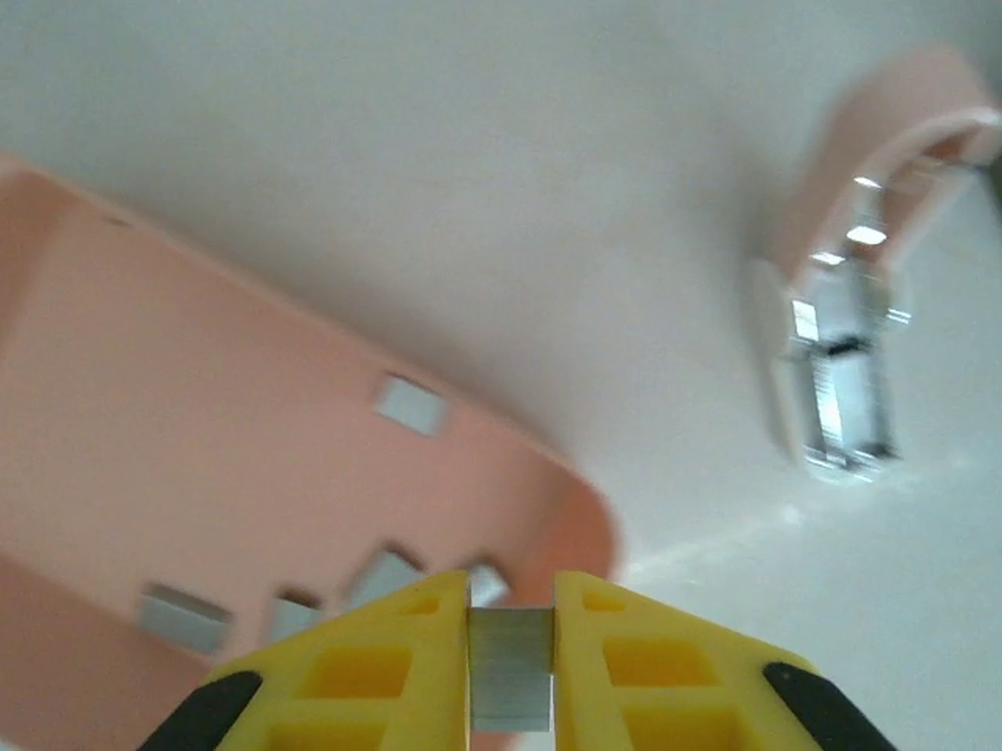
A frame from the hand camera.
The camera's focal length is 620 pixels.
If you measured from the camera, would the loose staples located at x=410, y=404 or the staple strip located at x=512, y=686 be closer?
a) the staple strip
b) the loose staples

a) the staple strip

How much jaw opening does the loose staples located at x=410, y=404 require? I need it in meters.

0.012 m.

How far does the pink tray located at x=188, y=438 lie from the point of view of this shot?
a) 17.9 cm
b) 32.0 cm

a) 17.9 cm

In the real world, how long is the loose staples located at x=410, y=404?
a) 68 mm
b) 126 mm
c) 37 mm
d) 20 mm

d) 20 mm

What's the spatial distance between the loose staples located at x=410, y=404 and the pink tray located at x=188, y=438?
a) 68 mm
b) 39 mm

a) 68 mm

